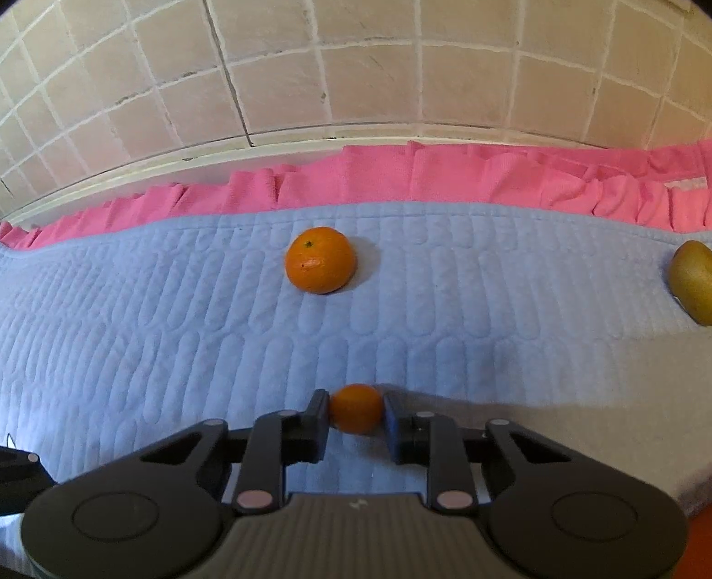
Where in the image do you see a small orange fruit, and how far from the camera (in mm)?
(357,407), 131 mm

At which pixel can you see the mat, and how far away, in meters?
(125,335), 0.204 meters

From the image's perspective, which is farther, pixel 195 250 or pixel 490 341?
pixel 195 250

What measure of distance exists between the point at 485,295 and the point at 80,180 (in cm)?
45.6

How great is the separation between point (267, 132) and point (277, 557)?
1.002 ft

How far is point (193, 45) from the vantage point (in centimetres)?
19.9

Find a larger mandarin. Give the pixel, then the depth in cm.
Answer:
(319, 259), 19.1 cm

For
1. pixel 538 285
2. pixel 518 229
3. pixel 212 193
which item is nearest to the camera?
pixel 538 285

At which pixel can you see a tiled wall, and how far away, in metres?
(355, 62), 0.218 metres

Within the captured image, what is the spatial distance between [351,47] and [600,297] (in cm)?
24.7

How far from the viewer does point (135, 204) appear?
28.1 cm

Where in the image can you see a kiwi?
[696,285]

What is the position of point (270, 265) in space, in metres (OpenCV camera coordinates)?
(-0.057, -0.016, 0.224)

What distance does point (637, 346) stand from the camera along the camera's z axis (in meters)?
0.164

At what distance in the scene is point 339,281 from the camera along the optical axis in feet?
0.646

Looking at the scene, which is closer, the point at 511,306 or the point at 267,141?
the point at 511,306

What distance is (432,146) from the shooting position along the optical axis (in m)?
0.252

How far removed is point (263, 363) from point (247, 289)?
0.054 m

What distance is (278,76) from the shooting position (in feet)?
0.752

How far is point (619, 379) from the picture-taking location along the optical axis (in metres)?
0.155

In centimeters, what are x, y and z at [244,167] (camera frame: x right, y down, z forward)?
(-10.0, -11.2, 28.6)

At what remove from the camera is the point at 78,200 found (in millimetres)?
302

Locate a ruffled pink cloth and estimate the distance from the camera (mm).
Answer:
[400,175], 248 mm
